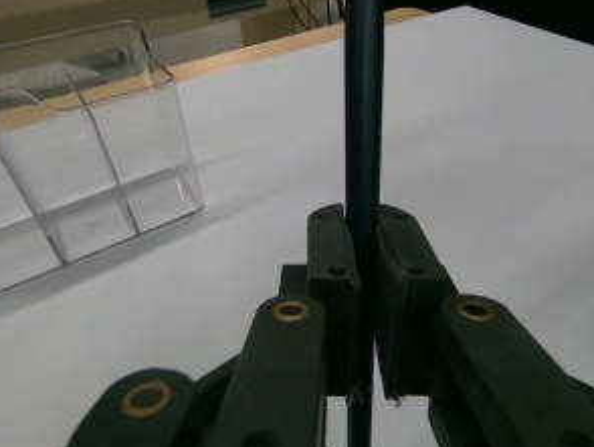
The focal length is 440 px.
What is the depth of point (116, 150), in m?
0.220
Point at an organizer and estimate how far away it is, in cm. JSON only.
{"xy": [41, 162], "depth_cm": 20.3}
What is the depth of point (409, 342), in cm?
7.6
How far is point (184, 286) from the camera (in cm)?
22.9
